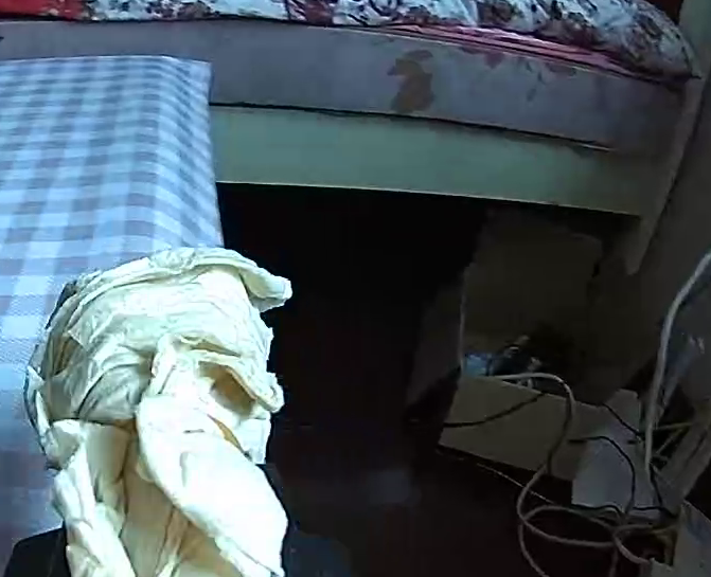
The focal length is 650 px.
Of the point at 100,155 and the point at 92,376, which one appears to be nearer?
the point at 92,376

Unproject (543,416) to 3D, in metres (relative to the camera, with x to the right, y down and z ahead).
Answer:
(0.238, 0.152, 0.776)

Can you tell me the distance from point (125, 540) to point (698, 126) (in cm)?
98.8

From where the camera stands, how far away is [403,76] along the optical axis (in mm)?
716

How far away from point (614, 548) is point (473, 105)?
0.559m

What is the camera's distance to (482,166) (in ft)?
2.695

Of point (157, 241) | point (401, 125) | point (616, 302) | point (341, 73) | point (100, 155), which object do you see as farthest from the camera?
point (616, 302)

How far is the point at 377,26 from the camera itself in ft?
2.240

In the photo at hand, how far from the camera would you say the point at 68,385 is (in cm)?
10.2

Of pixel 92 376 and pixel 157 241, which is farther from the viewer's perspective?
pixel 157 241

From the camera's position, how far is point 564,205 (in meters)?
0.894

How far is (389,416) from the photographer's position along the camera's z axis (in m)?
0.858

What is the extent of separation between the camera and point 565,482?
802 millimetres

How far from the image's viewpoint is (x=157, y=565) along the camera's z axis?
0.243 feet

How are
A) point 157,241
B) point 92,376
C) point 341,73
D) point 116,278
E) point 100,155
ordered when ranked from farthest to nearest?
point 341,73
point 100,155
point 157,241
point 116,278
point 92,376

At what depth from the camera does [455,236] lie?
3.505 feet

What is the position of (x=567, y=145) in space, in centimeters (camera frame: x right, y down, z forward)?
(29.2, -18.8, 83.1)

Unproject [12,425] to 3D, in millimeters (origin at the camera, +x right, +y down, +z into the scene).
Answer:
(-108, 44, 184)

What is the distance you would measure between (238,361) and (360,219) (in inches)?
42.26

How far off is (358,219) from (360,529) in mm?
607

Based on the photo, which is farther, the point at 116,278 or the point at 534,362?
the point at 534,362

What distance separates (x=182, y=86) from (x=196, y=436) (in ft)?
1.605

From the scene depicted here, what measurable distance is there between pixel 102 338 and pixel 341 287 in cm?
98.3
